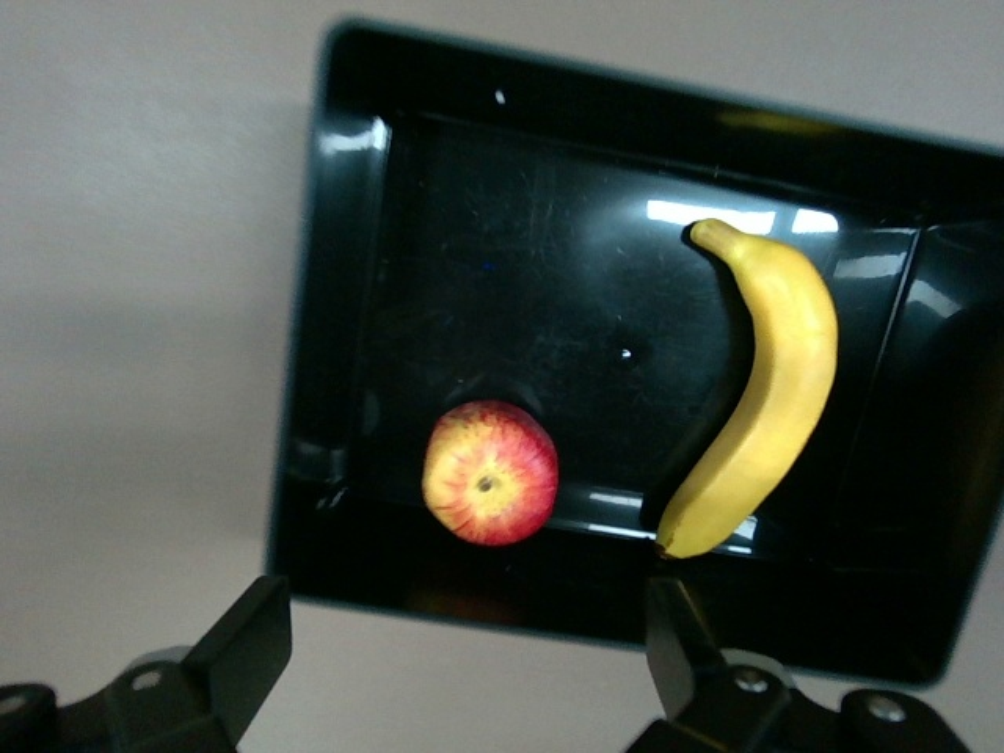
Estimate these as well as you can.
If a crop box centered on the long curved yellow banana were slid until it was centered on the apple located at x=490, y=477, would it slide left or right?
Left.
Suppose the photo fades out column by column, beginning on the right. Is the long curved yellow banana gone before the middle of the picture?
Yes.
